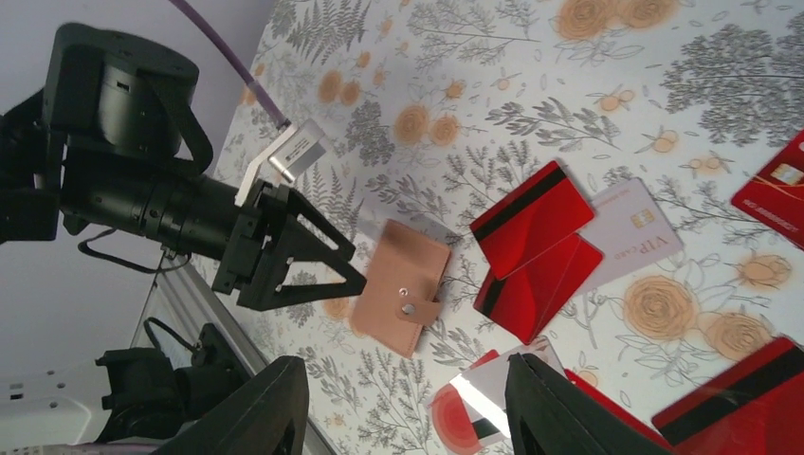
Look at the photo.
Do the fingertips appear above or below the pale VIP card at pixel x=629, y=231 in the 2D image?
Below
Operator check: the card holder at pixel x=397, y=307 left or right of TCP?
Left
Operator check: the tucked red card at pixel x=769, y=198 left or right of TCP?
Right
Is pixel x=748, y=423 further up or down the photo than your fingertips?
Down
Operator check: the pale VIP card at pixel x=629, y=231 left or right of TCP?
Right
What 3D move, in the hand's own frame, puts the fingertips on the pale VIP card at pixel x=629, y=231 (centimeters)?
14.1 centimeters to the right, 4.3 centimeters down and 17.2 centimeters forward
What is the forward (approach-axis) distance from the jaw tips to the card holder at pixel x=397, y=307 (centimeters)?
22.0 centimeters
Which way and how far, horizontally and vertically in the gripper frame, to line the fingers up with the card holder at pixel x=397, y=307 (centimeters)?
1.3 centimeters to the left and 14.1 centimeters down
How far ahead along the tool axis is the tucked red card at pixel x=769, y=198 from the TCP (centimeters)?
14.4 centimeters
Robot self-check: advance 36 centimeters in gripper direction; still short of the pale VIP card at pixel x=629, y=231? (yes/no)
No
